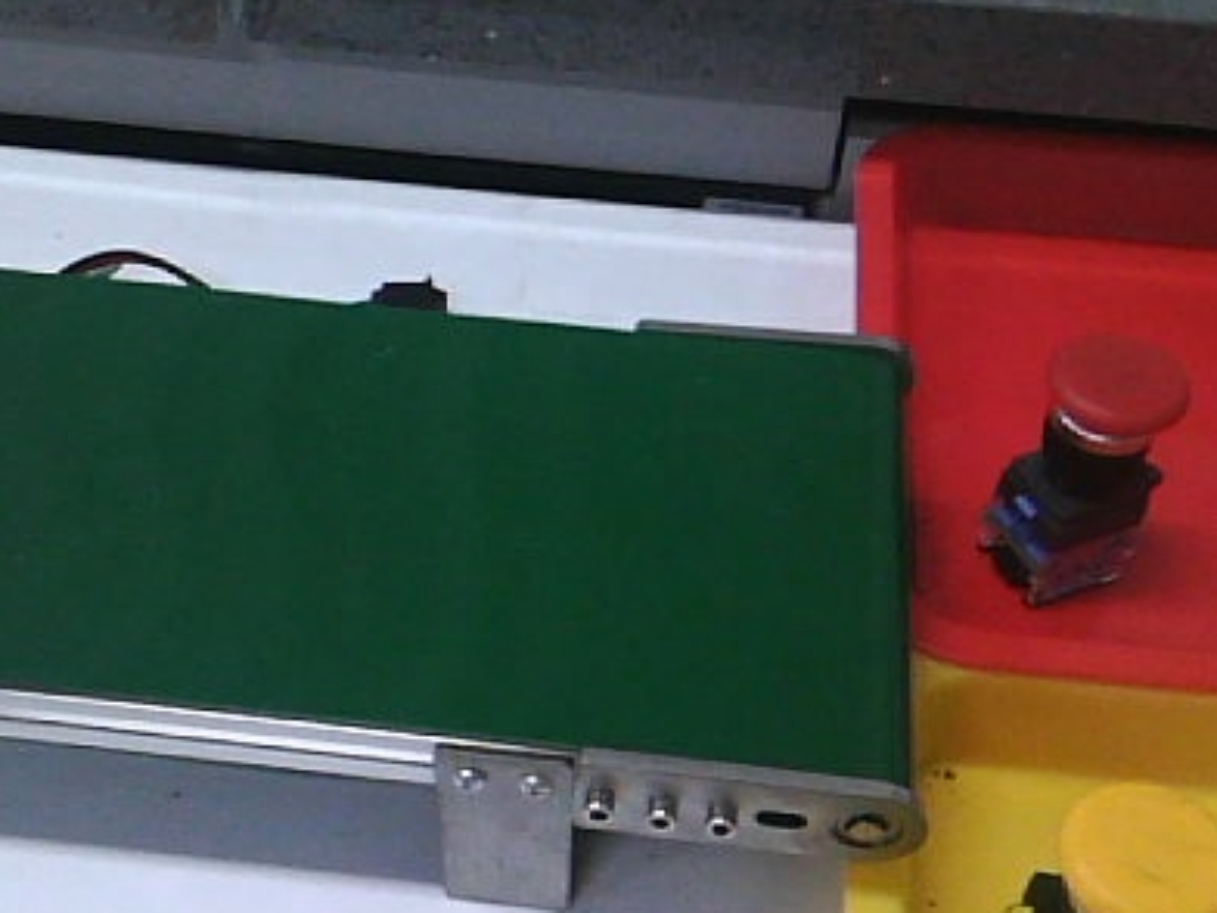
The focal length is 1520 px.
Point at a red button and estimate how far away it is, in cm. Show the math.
Location: (1116, 386)
Opposite edges: (1075, 342), (1161, 428)
Apparent size = √((1161 − 1075)² + (428 − 342)²) = 122 px
True size ≈ 3.4 cm
Depth = focal length × true size / apparent size = 1520 × 3.4 / 122 = 42.4 cm
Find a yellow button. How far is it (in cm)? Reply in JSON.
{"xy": [1150, 861], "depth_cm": 32.6}
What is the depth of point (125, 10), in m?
0.548
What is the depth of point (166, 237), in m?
0.574
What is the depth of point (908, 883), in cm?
37.9
